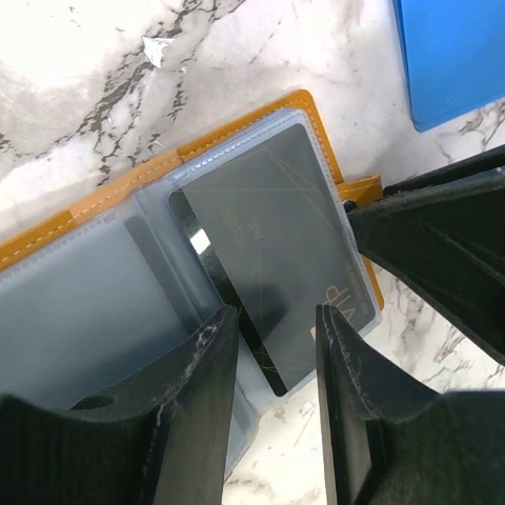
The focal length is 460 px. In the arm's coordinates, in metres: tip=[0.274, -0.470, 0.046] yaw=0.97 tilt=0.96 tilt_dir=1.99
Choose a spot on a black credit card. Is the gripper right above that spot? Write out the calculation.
Black credit card: at (256, 210)
Spot straight below the gripper: (261, 309)
Offset right in the picture ~ -0.003 m
Offset up in the picture ~ 0.034 m
Picture right, in the arm's axes = (cos(yaw), sin(yaw)) = (cos(0.97), sin(0.97)) = (0.565, 0.825)
Picture up, in the arm's axes = (-sin(yaw), cos(yaw)) = (-0.825, 0.565)
Move = offset right * picture right + offset up * picture up = -0.003 * (0.565, 0.825) + 0.034 * (-0.825, 0.565) = (-0.030, 0.017) m
Goal = tip + move = (0.274, -0.470) + (-0.030, 0.017) = (0.244, -0.453) m
Length of the move = sqrt((-0.030)**2 + 0.017**2) = 0.034 m
Lined up (within 0.02 m)? 0.034 >= 0.02, so no
